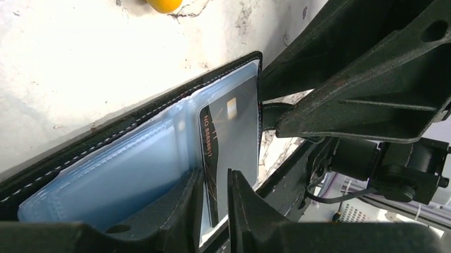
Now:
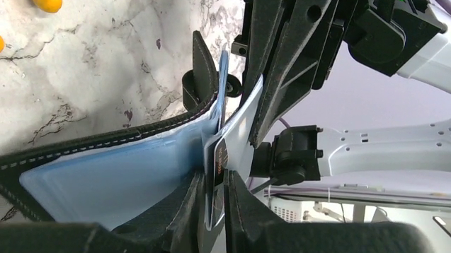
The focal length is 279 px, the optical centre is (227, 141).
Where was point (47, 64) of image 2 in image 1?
[204, 26]
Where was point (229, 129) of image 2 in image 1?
moved
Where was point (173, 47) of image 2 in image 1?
hidden
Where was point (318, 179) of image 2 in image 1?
[427, 203]
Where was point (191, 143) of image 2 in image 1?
moved
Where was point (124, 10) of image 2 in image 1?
out of view
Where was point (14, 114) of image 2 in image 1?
[166, 80]
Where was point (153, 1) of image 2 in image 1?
out of view
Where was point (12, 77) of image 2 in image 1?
[173, 37]
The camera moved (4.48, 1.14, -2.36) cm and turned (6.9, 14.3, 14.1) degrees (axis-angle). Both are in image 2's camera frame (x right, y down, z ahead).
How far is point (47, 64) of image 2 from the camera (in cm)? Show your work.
Same point in image 1: (204, 26)
Lens distortion: small
Without the rotation = (204, 26) rotated by (-6.9, -14.3, -14.1) degrees = (109, 75)
Shift in x = 109 - 47 = 62 px
Pixels from centre = 109 - 227 = -118 px
Depth = (focal length · move right - pixels from centre · move ahead) / shift = (279 · 4.48 - (-118) · (-2.36)) / 62 = (1249.92 - 278.48) / 62 = 971.44 / 62 = 15.7 cm
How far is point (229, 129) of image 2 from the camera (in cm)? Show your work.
Same point in image 1: it moved, so can't triangulate
Depth by eye ≈ 12.8 cm
